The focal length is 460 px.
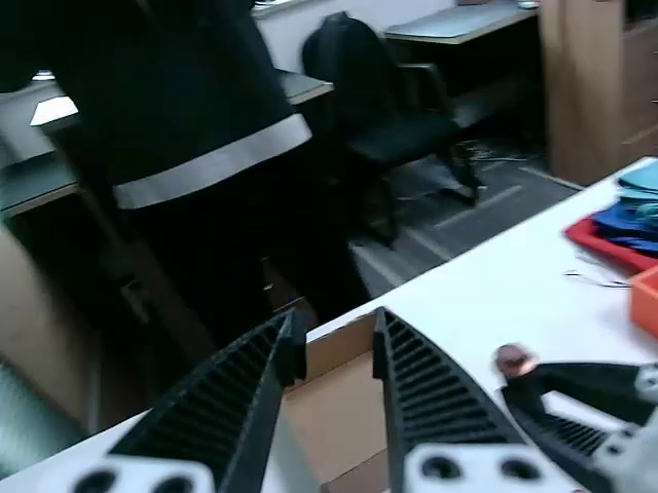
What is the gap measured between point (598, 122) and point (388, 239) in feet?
2.779

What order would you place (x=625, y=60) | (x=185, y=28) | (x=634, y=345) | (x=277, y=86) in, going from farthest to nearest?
(x=625, y=60) > (x=277, y=86) > (x=185, y=28) > (x=634, y=345)

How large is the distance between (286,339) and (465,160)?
1.796m

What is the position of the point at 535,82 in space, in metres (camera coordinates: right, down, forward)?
(0.903, -0.715, 2.047)

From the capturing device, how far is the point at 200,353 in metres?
1.312

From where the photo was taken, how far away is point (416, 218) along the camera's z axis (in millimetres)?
1922

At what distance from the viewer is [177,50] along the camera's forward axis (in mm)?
698

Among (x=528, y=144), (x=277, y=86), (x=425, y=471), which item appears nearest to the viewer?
(x=425, y=471)

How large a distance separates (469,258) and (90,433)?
1.015 m

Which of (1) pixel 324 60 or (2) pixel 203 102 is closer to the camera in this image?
(2) pixel 203 102

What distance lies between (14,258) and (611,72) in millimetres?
1882

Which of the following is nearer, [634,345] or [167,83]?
[634,345]

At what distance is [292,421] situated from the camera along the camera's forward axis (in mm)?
481

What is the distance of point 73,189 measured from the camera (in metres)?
1.410

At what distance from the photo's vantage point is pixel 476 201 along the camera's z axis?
1.902 meters

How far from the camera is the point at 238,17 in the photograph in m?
0.733

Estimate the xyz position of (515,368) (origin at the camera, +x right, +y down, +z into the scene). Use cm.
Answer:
(9.4, 6.3, 23.7)

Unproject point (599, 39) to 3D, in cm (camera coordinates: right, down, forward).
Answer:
(86.8, -66.1, 149.0)

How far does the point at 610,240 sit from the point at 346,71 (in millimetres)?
1388

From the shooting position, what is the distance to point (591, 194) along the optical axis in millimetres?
665

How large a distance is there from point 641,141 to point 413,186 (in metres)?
0.845

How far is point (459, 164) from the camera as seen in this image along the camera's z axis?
6.593 ft

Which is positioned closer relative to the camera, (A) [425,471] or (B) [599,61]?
(A) [425,471]
